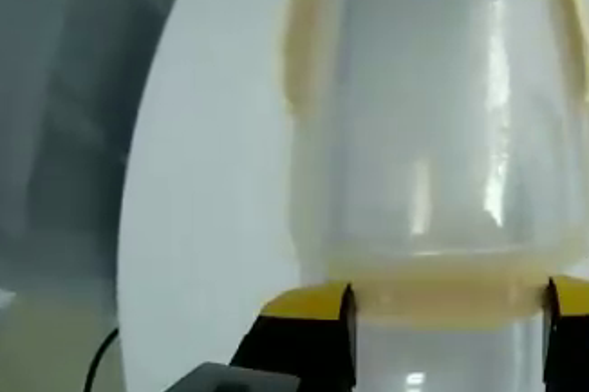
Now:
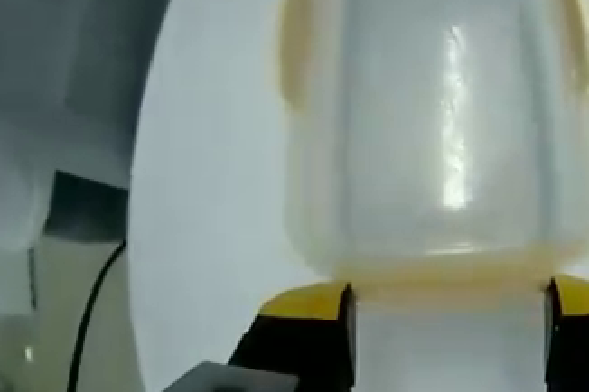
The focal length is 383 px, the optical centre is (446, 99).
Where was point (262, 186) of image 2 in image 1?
hidden
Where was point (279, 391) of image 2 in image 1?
on the gripper
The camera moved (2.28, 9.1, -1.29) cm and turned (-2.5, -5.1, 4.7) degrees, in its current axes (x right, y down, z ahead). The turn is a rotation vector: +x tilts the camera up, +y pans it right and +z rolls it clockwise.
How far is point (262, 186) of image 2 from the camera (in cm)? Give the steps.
Match in image 1: hidden, so can't triangulate
Estimated depth ≈ 19.2 cm
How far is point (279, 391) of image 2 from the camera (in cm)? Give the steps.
Match in image 1: it moves with the camera, so can't triangulate
Estimated depth ≈ 4.9 cm
